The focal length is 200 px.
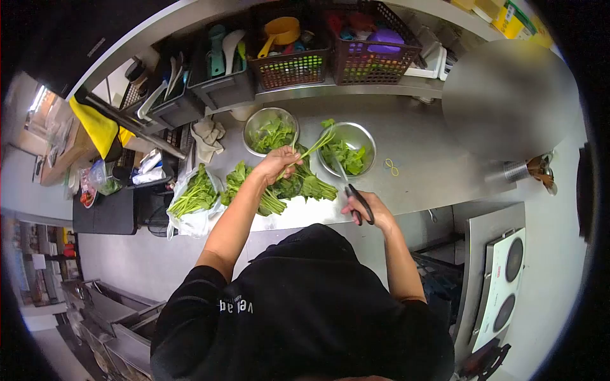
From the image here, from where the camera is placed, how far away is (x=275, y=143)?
674 mm

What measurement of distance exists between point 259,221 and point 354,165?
0.552m

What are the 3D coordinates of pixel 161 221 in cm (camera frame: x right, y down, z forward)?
(-85.0, 17.9, 100.8)

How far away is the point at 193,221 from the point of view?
623mm

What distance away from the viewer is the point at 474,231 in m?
0.533

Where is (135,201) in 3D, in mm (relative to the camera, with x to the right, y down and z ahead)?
(-1060, 56, 966)

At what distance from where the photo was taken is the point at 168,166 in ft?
2.150

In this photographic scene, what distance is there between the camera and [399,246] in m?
0.387

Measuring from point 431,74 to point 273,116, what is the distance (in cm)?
56.3

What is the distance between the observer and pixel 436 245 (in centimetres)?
136.9

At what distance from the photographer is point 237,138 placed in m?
0.697

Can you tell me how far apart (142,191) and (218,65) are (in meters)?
1.031

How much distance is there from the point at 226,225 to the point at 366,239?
4.098 feet

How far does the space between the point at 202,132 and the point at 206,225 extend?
0.354 metres

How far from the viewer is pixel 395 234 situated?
15.50 inches

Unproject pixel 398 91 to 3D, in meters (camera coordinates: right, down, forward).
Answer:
(0.427, -0.421, 0.646)

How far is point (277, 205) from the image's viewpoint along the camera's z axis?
0.636 meters

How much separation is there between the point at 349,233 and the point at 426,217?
0.672m
